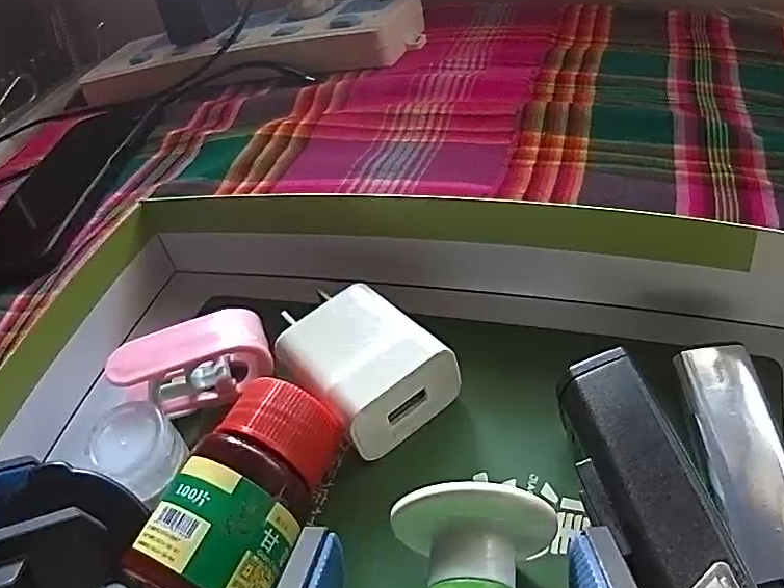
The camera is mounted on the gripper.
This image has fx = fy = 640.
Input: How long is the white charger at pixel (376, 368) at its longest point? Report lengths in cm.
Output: The actual length of the white charger at pixel (376, 368) is close to 4.2cm.
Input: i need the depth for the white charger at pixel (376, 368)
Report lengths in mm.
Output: The distance between the lens and the white charger at pixel (376, 368) is 153mm.
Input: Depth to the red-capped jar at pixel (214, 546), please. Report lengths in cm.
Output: The camera sees the red-capped jar at pixel (214, 546) at a depth of 11.9cm.
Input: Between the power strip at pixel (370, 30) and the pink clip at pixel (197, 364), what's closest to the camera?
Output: Between the power strip at pixel (370, 30) and the pink clip at pixel (197, 364), the one that comes first in depth is the pink clip.
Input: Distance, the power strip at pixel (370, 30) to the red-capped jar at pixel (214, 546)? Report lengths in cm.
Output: In the real scene, the power strip at pixel (370, 30) and the red-capped jar at pixel (214, 546) are separated by 30.6cm, point to point.
